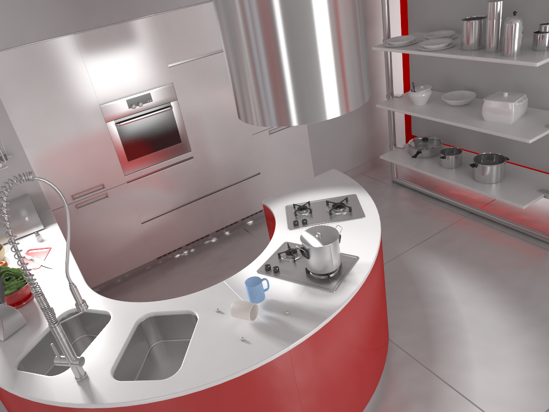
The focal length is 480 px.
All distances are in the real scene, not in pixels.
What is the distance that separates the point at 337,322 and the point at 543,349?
1.50 metres

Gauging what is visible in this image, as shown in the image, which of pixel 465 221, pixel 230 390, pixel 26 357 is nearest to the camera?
pixel 230 390

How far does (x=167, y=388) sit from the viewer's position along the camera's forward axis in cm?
189

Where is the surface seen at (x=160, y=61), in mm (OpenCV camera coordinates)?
(-883, -1120, 3687)

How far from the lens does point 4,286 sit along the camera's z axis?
2477mm

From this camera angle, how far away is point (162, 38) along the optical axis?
364 centimetres

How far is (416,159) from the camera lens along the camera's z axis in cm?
435

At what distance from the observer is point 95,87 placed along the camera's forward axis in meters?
3.50

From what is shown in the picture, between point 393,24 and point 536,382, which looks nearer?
point 536,382

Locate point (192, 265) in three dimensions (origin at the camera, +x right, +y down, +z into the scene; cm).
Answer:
(-73, 53, 421)

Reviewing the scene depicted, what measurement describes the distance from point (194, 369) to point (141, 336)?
480mm

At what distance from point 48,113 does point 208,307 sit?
2.05 m

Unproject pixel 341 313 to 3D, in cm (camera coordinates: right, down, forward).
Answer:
(30, 48, 214)

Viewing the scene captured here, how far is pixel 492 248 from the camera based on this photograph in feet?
12.2

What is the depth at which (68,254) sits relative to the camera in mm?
1809

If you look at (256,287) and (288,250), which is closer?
(256,287)

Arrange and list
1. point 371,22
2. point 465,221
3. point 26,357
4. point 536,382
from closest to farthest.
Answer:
point 26,357 → point 536,382 → point 465,221 → point 371,22

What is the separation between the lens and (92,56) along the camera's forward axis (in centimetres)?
342

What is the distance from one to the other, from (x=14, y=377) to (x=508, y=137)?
325cm

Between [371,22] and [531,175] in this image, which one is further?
[371,22]

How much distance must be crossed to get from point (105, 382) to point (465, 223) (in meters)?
3.18

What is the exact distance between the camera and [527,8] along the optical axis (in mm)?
3415

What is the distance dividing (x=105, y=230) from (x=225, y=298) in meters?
1.97
